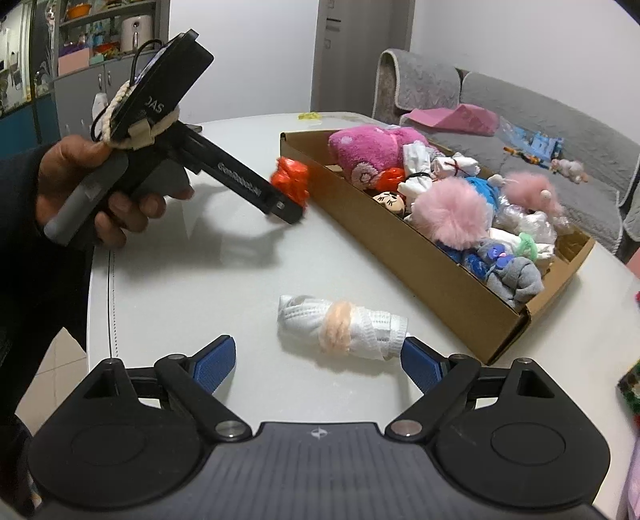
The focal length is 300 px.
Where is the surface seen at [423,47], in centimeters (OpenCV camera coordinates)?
(75.8, -163.9, 160.0)

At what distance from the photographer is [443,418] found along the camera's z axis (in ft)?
0.20

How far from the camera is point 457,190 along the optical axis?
0.21m

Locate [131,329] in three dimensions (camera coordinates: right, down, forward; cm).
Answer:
(-12.2, 3.7, 16.3)

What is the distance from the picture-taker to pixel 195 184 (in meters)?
0.33

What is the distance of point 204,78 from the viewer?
1.21 metres

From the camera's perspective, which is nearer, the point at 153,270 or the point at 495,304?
the point at 495,304

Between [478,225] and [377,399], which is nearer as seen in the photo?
[377,399]

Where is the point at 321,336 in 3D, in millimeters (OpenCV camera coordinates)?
(1, 32, 149)

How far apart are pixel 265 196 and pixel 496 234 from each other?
0.19 m

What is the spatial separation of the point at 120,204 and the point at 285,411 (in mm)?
185

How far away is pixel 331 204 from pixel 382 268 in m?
0.08

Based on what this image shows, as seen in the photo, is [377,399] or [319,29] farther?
[319,29]

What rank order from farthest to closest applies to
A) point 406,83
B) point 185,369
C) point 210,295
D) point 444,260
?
point 406,83 > point 210,295 > point 444,260 > point 185,369

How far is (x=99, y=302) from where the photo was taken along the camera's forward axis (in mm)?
177

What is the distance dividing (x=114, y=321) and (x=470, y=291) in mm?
227

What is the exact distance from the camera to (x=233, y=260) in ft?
0.73

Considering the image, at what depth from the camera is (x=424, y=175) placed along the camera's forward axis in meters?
0.26

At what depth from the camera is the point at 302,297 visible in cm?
16.2

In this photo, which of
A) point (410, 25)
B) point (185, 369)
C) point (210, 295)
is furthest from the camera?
point (410, 25)

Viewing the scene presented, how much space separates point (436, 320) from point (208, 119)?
1.61m

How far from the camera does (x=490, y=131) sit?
1.15m
